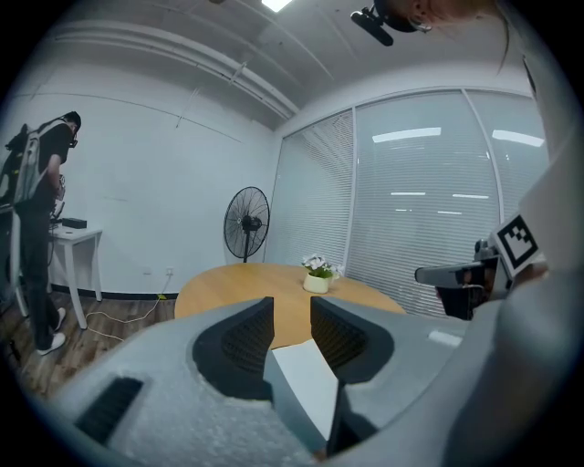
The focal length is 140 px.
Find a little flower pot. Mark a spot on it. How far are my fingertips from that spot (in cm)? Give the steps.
Where the fingertips would meet: pixel (300, 293), depth ≈ 11.0 cm
Little flower pot: pixel (313, 285), depth ≈ 62.5 cm
Ahead = object depth - fingertip depth = 62.5 - 11.0 = 51.5 cm
Right of the fingertips ≈ 9.8 cm
Down from the fingertips ≈ 21.0 cm
Total distance = sqrt(ahead^2 + right^2 + down^2) = sqrt(51.5^2 + 9.8^2 + 21.0^2) = 56.5 cm
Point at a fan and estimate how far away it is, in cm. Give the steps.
Pixel: (246, 224)
Edges: (235, 255), (258, 188)
Size in the image = sqrt((258 - 235)^2 + (255 - 188)^2) = 71 px
Real size ≈ 77.4 cm
Distance = focal length * real size / size in the image = 140 * 77.4 / 71 = 152.6 cm
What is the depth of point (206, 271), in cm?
63.4
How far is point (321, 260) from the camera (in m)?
0.662
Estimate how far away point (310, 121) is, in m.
1.488
